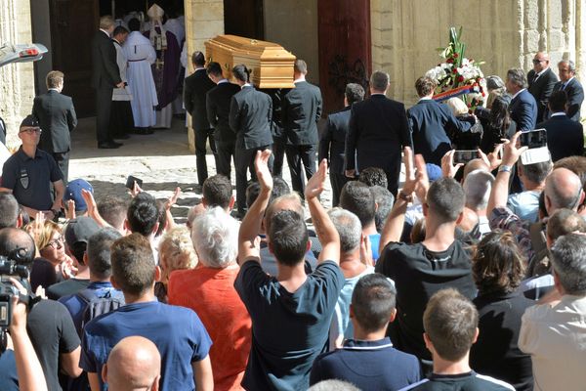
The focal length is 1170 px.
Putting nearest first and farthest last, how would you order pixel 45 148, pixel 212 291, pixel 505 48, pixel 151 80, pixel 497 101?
pixel 212 291 → pixel 497 101 → pixel 45 148 → pixel 505 48 → pixel 151 80

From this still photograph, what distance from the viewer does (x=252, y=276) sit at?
5492 mm

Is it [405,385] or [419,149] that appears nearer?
[405,385]

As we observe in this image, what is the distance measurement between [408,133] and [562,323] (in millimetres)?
5891

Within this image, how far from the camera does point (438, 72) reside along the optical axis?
12.9m

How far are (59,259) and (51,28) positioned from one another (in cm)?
1205

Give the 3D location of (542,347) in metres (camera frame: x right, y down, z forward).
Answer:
(1.11, 0.68, 5.22)

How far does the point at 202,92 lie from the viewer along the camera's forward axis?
13633 mm

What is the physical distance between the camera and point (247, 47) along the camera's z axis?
13750mm

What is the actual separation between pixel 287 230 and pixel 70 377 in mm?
1326

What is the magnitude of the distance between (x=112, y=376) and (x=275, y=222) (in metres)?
1.30

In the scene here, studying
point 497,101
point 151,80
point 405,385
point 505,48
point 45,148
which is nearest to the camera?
point 405,385

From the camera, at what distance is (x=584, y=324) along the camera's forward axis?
5.19 metres

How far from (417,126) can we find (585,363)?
245 inches

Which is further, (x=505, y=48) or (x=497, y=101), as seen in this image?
(x=505, y=48)

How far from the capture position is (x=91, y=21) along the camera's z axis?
63.0ft

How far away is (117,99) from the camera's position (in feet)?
57.7

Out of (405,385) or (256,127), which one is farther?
(256,127)

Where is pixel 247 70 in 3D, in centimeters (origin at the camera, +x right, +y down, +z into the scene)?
(-48, -133, 1252)

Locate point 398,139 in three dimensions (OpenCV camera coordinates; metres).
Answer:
(1.00, -0.53, 11.06)

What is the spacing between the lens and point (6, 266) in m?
5.25

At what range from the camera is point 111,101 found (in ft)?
55.6

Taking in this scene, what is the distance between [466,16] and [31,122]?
7251 millimetres
